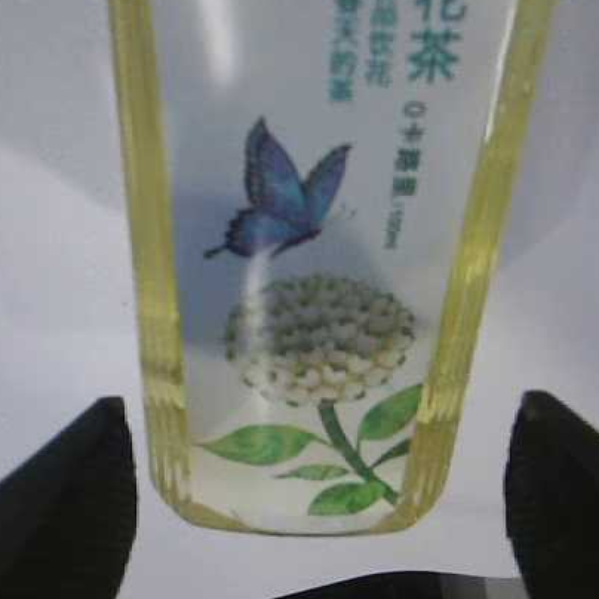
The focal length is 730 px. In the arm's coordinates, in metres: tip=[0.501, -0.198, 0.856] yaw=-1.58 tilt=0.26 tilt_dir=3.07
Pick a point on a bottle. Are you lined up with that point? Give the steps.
Bottle: pixel (329, 232)
Where the gripper would land: (317, 416)
Offset right in the image ≈ 0.001 m
Offset up in the image ≈ 0.037 m
Image right, in the arm's axes = (cos(yaw), sin(yaw)) = (cos(-1.58), sin(-1.58)) = (-0.009, -1.000)
Image up, in the arm's axes = (-sin(yaw), cos(yaw)) = (1.000, -0.009)
Move = offset right · image right + offset up · image up = 0.001 · (-0.009, -1.000) + 0.037 · (1.000, -0.009) = (0.037, -0.001) m
Goal = tip + move = (0.501, -0.198) + (0.037, -0.001) = (0.538, -0.199) m
Length of the move = √(0.037² + (-0.001)²) = 0.037 m
Lined up (within 0.02 m)? 0.037 ≥ 0.02, so no
